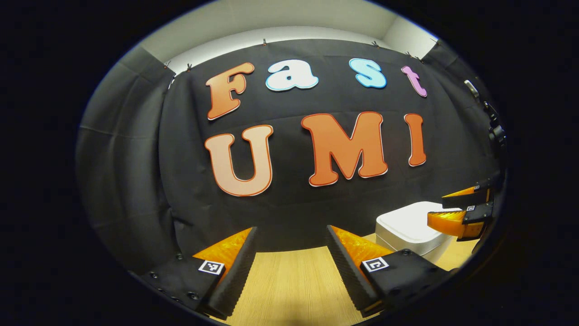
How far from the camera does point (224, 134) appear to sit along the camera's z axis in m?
0.570

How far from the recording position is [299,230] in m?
0.567

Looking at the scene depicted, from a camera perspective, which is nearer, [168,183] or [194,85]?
[168,183]

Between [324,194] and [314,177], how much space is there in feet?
0.293

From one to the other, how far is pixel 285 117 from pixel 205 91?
0.496 m

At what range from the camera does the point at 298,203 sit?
0.559 m

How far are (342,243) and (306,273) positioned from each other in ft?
1.654

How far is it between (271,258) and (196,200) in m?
0.471

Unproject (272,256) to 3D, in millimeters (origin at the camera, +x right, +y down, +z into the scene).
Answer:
(-78, 493, 570)

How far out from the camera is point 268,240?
578 mm

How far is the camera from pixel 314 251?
57.3cm

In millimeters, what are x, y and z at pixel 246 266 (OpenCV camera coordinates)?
(-34, 89, 85)

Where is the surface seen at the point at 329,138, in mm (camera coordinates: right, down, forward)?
(157, -123, 540)

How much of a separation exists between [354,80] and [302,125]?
15.38 inches

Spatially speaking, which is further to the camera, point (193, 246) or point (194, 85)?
point (194, 85)

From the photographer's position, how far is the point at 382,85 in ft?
1.699

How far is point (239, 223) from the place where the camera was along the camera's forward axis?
0.578 m

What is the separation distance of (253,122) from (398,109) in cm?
70.2

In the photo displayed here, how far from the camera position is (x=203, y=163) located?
589 mm

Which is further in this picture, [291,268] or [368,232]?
[368,232]

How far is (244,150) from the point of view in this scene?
56.5cm
